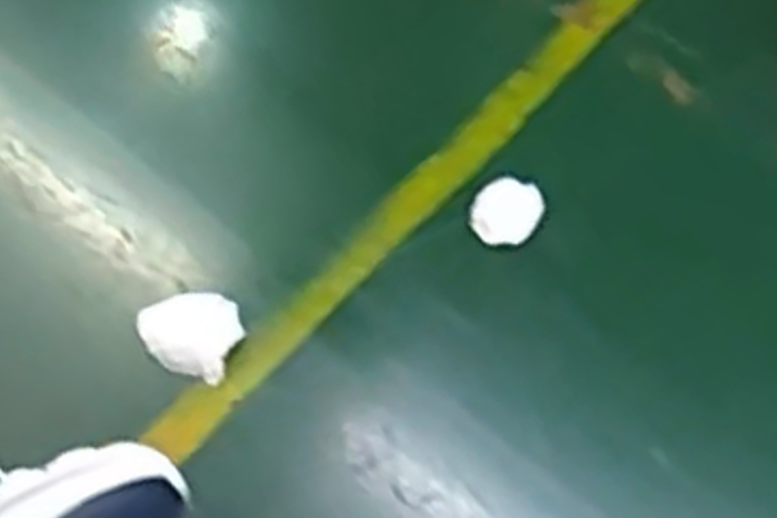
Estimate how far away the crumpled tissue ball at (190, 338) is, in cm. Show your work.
Edge pixels: (135, 331), (245, 331)
Physical size ≈ 5.0 cm
Apparent size = 245 - 135 = 110 px
Focal length ≈ 1350 px
Depth = focal length × physical size / apparent size = 1350 × 5.0 / 110 = 61.4 cm
